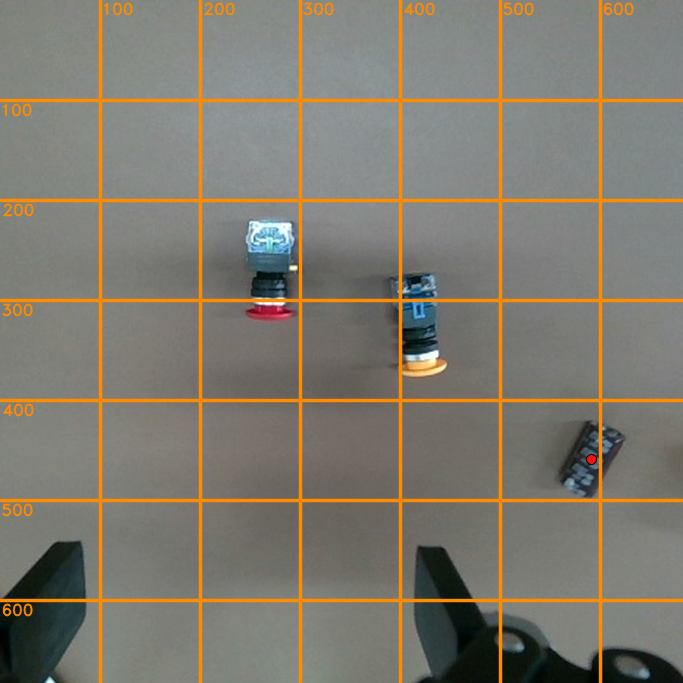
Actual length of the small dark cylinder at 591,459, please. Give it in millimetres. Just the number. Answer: 66
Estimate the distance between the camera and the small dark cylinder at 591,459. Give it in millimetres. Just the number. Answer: 486
